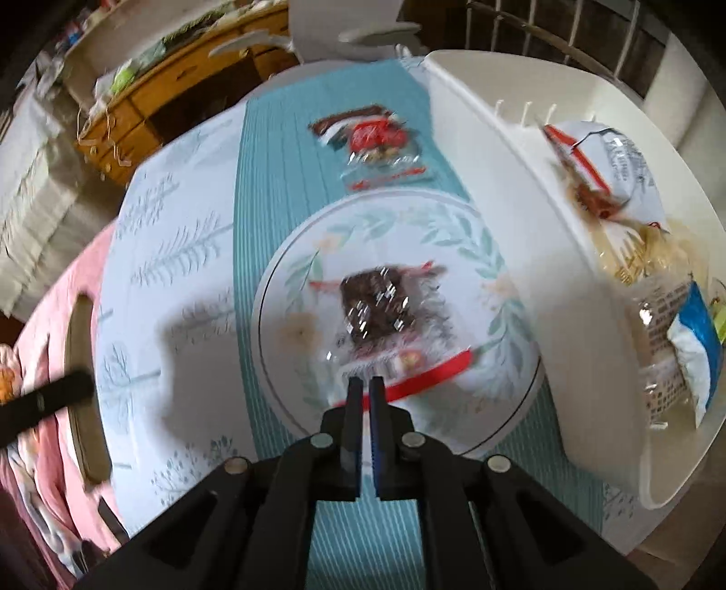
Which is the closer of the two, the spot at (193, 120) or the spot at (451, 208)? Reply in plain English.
The spot at (451, 208) is nearer the lens.
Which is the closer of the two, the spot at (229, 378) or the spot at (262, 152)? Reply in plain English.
The spot at (229, 378) is nearer the lens.
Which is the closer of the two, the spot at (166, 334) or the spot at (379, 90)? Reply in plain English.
The spot at (166, 334) is nearer the lens.
